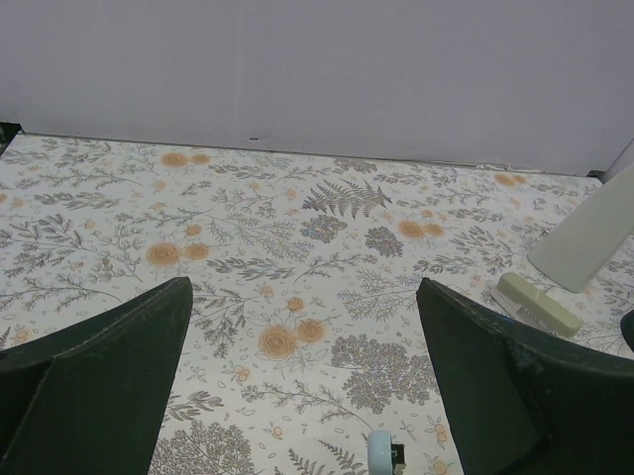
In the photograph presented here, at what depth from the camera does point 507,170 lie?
78.6 cm

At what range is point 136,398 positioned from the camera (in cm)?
10.3

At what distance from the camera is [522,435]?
0.079 m

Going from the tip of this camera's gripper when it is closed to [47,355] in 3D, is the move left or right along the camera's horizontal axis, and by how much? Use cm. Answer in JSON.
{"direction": "left", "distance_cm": 5.0}

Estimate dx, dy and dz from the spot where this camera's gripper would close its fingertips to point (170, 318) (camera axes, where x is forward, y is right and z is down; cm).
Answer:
(-2.2, -4.4, 0.7)

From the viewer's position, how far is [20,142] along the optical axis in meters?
0.580

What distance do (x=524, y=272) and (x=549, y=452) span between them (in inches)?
22.54

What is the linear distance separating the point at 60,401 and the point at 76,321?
385 millimetres

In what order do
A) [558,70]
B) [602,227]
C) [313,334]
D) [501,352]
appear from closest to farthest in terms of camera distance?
[501,352] → [313,334] → [602,227] → [558,70]

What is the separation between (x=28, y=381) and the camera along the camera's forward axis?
0.063 m

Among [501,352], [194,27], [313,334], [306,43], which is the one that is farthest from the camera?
[306,43]

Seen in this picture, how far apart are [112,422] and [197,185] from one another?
0.522 m

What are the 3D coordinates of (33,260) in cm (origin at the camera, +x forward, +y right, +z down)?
(44.1, -31.7, 2.3)

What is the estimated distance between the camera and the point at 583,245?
53.1 centimetres

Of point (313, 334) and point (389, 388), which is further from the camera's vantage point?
point (313, 334)

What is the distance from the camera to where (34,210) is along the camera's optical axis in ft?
1.617

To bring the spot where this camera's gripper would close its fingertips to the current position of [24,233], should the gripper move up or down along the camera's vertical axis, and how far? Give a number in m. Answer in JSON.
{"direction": "up", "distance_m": 0.028}

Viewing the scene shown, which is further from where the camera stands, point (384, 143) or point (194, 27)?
point (384, 143)

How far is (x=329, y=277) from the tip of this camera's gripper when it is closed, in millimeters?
353

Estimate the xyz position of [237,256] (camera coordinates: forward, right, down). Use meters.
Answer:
(0.498, -0.092, 0.020)

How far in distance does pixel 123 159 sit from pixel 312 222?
30.8 centimetres

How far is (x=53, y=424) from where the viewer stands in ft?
0.228

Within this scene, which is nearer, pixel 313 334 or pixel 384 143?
pixel 313 334

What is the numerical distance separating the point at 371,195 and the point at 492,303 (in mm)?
246

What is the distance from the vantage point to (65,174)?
0.550m

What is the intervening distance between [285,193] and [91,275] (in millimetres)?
292

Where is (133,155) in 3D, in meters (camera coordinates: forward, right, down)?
(0.606, -0.276, -0.134)
